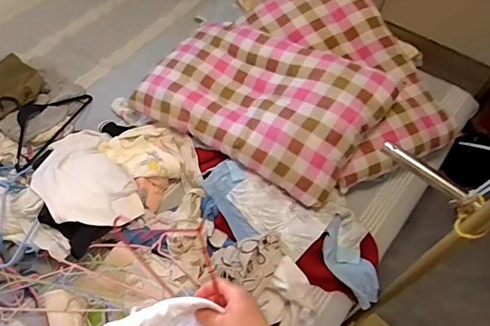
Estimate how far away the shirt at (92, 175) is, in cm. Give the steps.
Edge pixels: (66, 136), (125, 223)
Physical size: about 26.7 cm
Size in pixels = sqrt((125 - 66)^2 + (223 - 136)^2) = 105 px
Focal length: about 420 px
Distance = focal length * physical size / size in pixels = 420 * 26.7 / 105 = 106.8 cm
